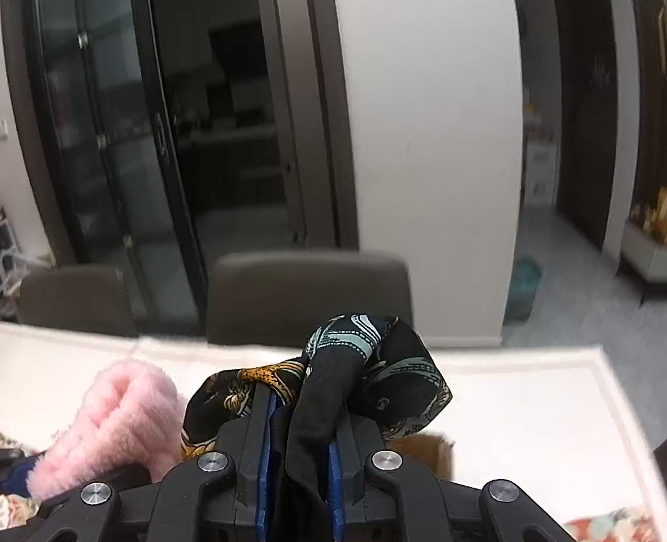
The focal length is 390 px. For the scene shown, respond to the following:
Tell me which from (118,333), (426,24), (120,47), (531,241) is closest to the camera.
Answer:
(118,333)

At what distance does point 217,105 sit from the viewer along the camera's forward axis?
3206 millimetres

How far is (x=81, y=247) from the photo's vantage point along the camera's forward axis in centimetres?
173.5

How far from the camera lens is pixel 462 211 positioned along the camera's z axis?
51.79 inches

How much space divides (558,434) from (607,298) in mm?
1993

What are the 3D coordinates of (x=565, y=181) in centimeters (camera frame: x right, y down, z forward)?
(205.1, -79.4, 288.2)

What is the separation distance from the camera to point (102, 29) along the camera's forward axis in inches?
46.91

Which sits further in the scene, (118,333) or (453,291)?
(453,291)

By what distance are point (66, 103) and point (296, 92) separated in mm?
1110

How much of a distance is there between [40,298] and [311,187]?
1.100 metres

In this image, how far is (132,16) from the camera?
116.7 centimetres

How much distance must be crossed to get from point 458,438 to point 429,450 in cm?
18.8

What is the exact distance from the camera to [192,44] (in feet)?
9.428

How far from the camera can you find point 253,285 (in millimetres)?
680

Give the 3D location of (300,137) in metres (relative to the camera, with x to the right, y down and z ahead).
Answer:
(-0.127, -0.536, 1.480)

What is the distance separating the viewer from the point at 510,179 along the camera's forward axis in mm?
1234

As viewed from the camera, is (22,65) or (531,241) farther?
(531,241)

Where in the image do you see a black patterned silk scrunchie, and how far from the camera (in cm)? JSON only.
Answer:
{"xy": [354, 374], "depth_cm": 10.5}
